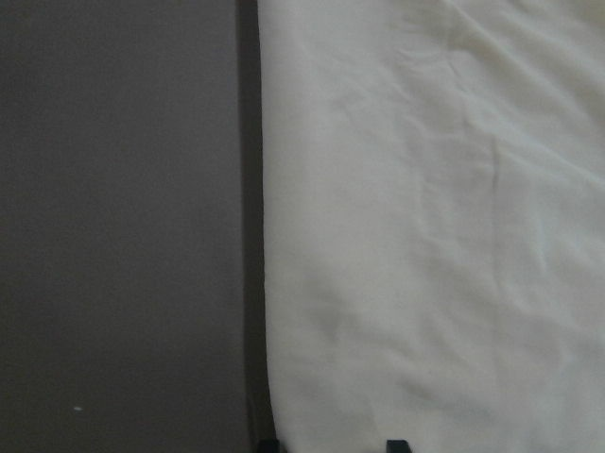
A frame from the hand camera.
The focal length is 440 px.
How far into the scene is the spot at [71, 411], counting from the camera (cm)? About 14.2 centimetres
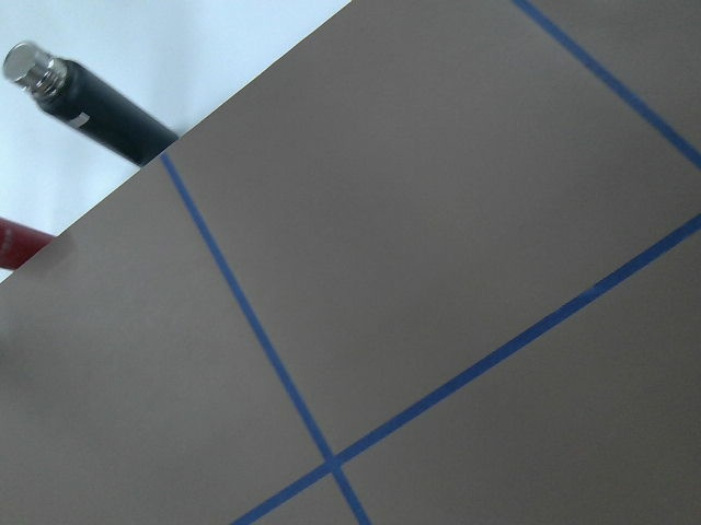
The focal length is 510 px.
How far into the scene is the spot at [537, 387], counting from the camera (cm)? About 40.3 centimetres
